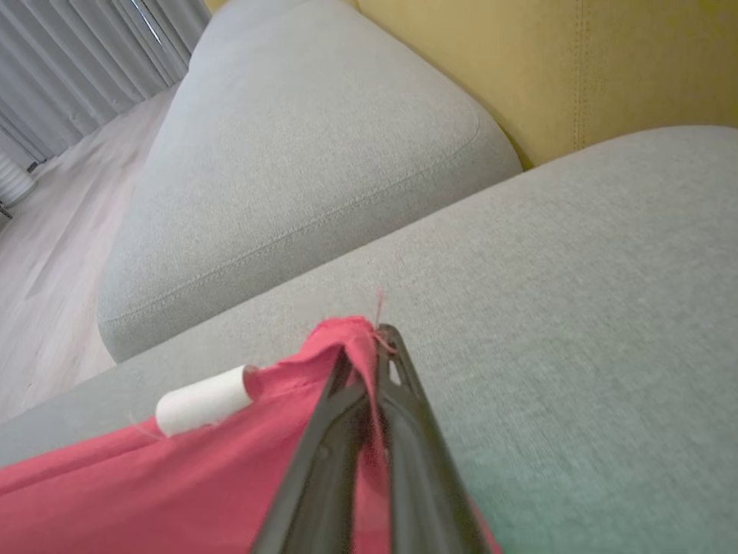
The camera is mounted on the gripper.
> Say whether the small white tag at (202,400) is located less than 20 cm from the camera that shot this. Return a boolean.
true
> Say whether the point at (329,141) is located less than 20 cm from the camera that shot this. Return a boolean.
false
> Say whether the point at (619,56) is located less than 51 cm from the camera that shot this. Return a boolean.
true
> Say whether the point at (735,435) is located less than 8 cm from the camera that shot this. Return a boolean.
false
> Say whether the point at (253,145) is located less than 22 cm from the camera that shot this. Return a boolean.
false
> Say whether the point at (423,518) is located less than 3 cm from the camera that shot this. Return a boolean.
false
